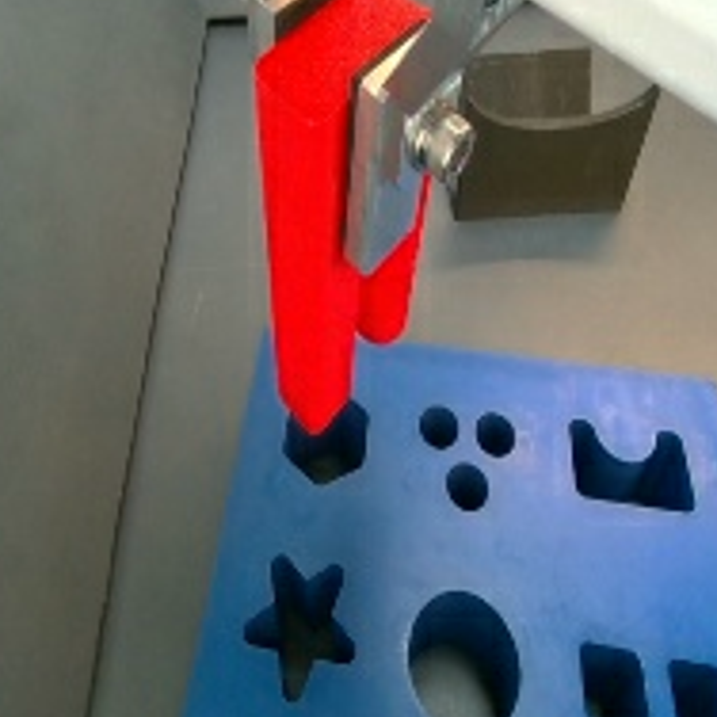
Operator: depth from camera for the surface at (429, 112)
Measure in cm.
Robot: About 11.0 centimetres from the camera.
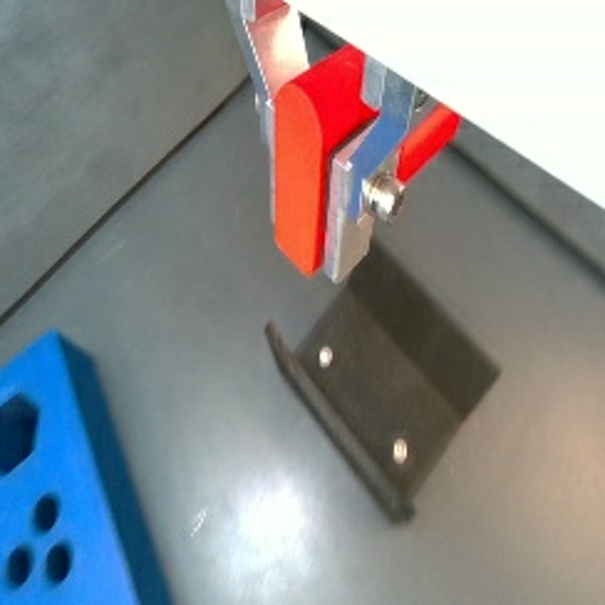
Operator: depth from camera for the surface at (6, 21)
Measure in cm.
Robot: About 31.6 centimetres from the camera.
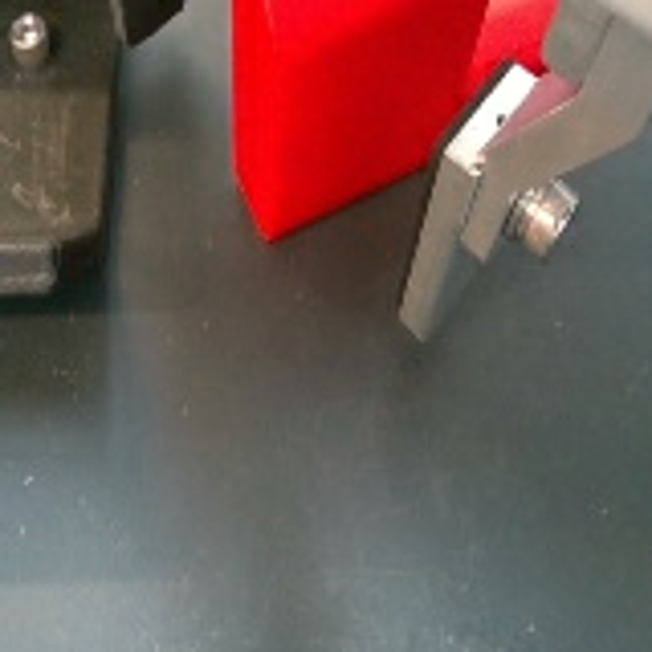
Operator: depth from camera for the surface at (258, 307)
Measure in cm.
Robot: About 14.4 centimetres from the camera.
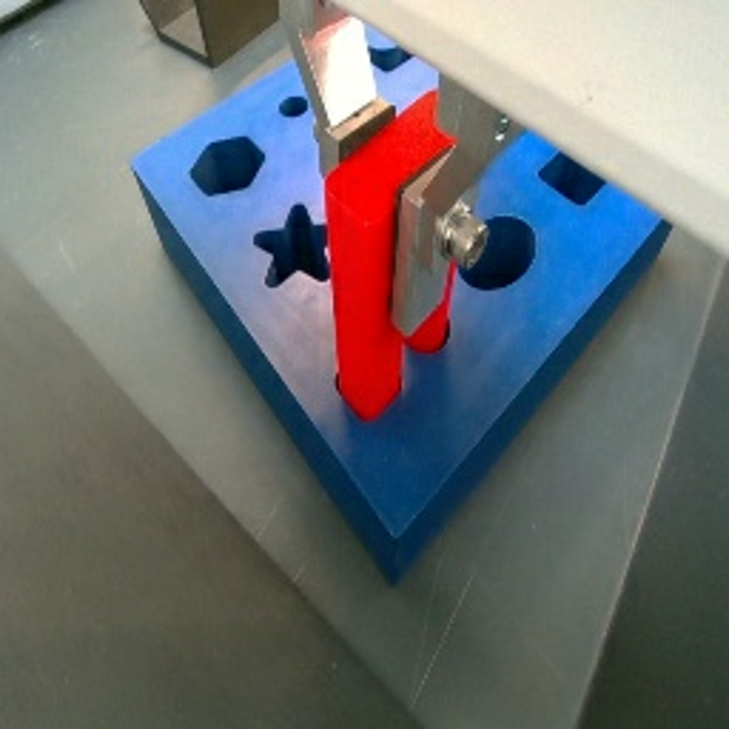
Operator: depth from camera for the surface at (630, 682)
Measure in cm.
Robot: About 16.1 centimetres from the camera.
